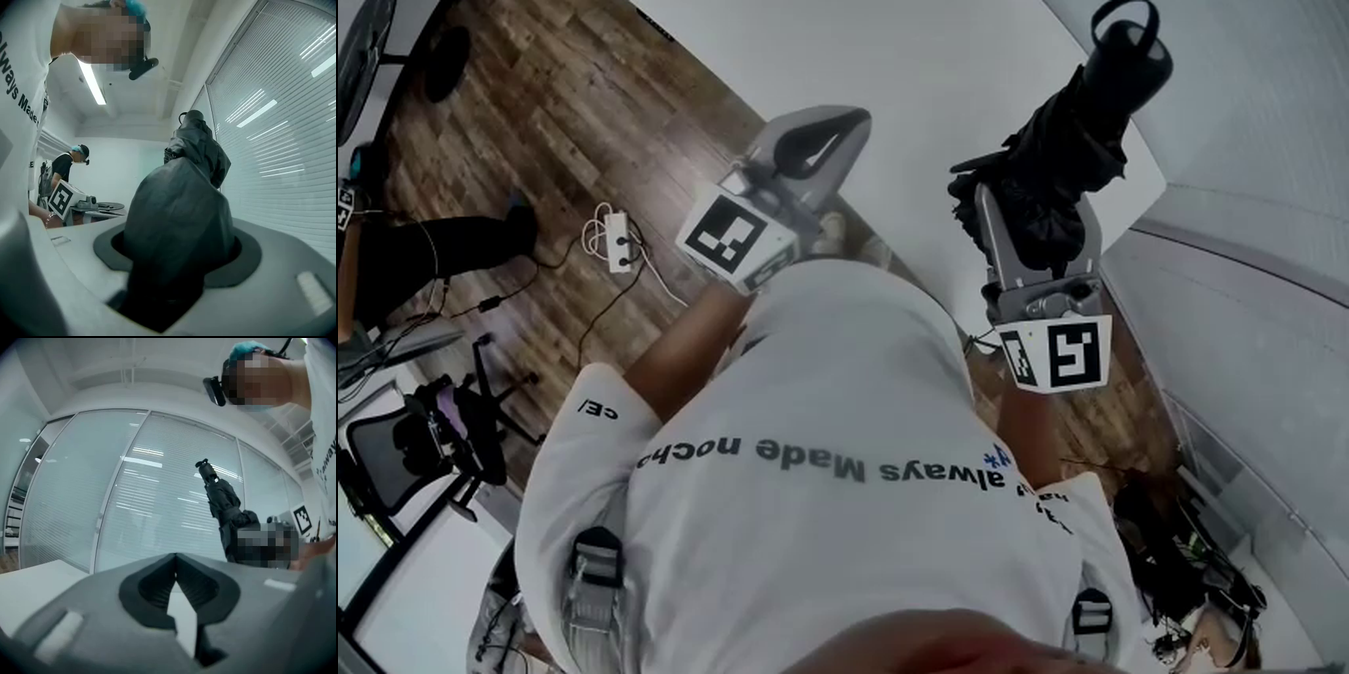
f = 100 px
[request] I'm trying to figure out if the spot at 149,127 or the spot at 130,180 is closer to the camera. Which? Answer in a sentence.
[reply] Weighing the spot at 149,127 against the spot at 130,180 for camera distance, the nearer is the spot at 130,180.
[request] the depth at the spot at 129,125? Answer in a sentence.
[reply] The depth of the spot at 129,125 is 10.3 ft.
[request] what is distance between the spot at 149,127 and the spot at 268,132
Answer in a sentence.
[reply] The distance from the spot at 149,127 to the spot at 268,132 is 11.0 ft.
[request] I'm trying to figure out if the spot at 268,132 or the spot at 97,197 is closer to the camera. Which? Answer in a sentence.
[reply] Of the spot at 268,132 and the spot at 97,197, the lower depth value goes to the spot at 268,132.
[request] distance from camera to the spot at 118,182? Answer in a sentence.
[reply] In camera coordinates, the spot at 118,182 has a depth of 8.8 ft.
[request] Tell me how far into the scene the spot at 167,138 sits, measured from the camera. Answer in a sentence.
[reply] The range from the camera to the spot at 167,138 is 10.7 ft.
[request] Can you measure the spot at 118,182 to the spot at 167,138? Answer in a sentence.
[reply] The spot at 118,182 and the spot at 167,138 are 6.7 ft apart.
